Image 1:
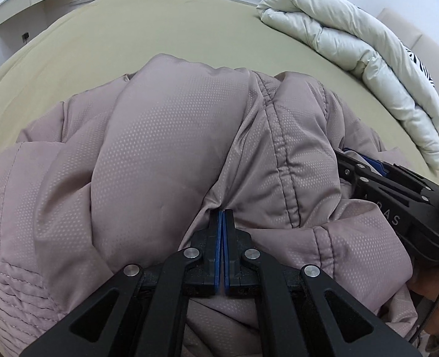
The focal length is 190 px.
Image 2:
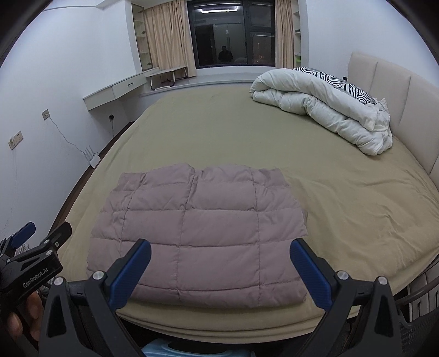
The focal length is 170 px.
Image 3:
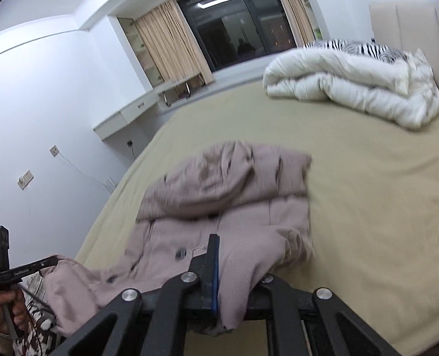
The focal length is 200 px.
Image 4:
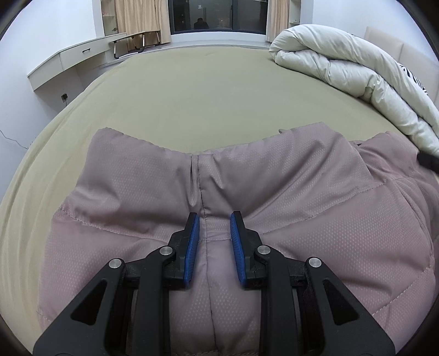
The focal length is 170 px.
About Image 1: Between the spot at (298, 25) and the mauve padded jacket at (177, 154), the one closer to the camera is the mauve padded jacket at (177, 154).
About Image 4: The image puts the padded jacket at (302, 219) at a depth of 12.7 centimetres.
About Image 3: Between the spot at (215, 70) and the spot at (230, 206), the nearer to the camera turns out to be the spot at (230, 206).
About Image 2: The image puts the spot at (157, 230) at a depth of 28.2 centimetres.
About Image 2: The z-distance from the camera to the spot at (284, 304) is 22.3 centimetres.
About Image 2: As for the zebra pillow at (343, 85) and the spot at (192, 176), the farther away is the zebra pillow at (343, 85).
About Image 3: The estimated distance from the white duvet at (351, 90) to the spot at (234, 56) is 256.7 centimetres.
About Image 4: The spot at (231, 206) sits 14.0 centimetres from the camera.
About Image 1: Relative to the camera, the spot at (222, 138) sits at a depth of 10.8 centimetres.
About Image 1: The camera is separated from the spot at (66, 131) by 12.8 centimetres.
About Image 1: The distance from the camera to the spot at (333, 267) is 7.4 centimetres.
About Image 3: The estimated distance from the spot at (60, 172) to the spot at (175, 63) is 219.0 centimetres.
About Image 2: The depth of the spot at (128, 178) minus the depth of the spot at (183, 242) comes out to 12.3 centimetres.
